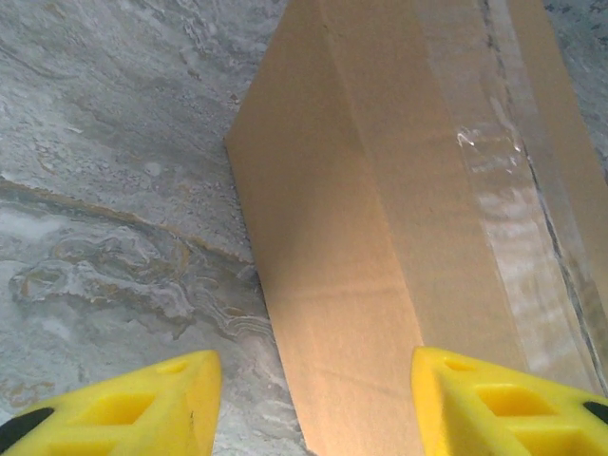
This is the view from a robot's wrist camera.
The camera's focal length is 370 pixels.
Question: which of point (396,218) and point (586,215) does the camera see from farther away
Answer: Point (586,215).

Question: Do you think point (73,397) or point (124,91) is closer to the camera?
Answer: Point (73,397).

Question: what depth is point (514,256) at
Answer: 13.9 cm.

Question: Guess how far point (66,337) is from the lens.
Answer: 22.0 cm.

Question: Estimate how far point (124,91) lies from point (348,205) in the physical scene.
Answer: 20.7 cm.

